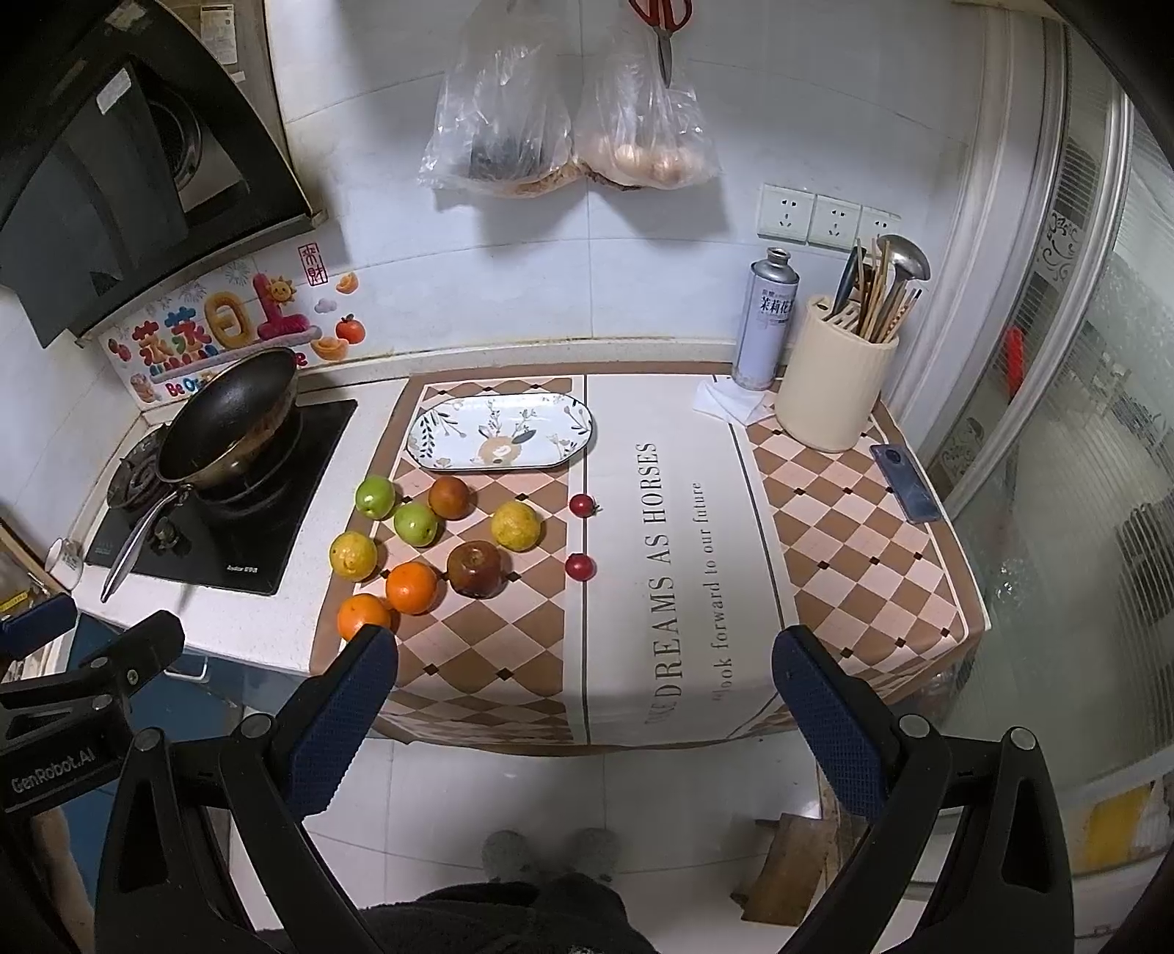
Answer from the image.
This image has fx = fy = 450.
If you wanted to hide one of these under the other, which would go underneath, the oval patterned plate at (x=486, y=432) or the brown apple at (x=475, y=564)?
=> the brown apple
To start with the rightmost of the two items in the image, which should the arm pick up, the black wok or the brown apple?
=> the brown apple
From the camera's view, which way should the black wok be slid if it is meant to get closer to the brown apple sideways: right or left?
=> right
